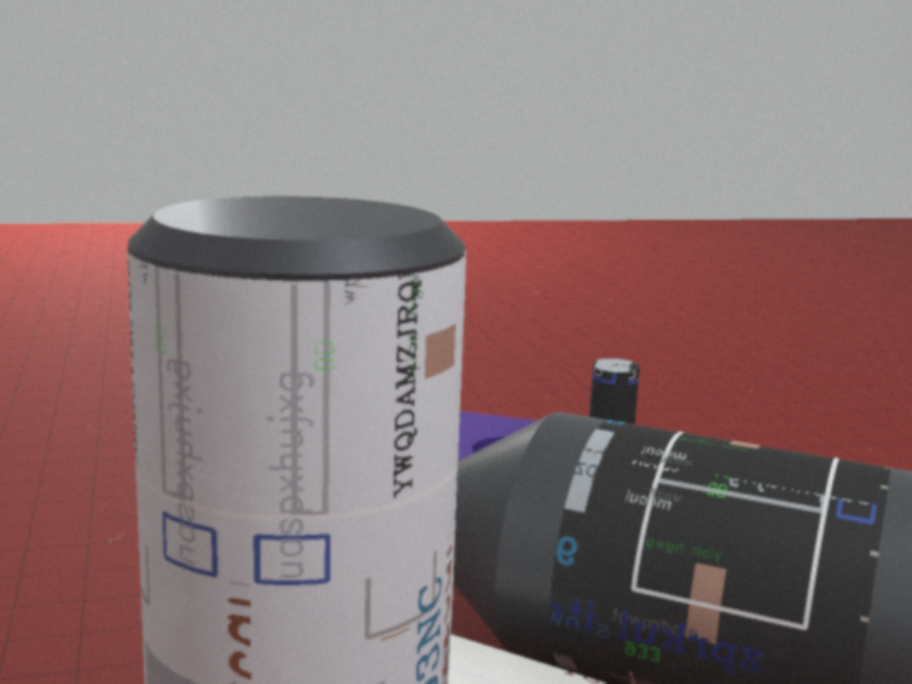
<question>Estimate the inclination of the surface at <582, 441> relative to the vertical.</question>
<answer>Approx. 74°.</answer>
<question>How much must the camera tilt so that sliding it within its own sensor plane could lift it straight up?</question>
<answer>Approx. 15°.</answer>
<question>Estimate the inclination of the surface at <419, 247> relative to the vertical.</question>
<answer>Approx. 45°.</answer>
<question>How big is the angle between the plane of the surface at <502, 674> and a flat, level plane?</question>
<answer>Approx. 0°.</answer>
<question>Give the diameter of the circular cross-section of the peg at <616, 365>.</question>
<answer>Approx. 17 millimeters.</answer>
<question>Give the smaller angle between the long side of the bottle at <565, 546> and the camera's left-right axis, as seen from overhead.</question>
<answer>Approx. 23°.</answer>
